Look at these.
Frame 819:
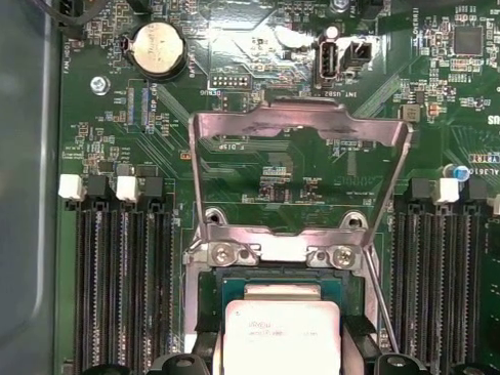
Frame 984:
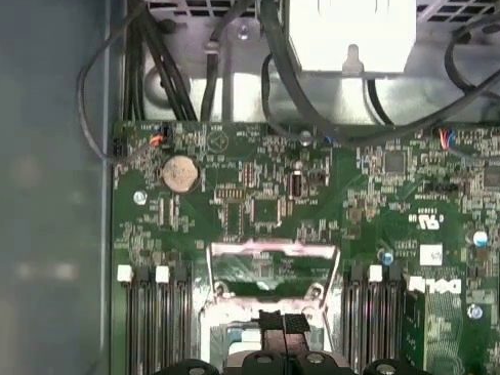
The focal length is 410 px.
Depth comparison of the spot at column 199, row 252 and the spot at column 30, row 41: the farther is the spot at column 199, row 252.
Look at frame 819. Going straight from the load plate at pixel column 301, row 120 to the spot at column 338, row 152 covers 19 millimeters.
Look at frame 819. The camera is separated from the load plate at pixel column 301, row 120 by 161 millimeters.
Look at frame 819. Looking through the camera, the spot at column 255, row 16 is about 161 millimeters away.
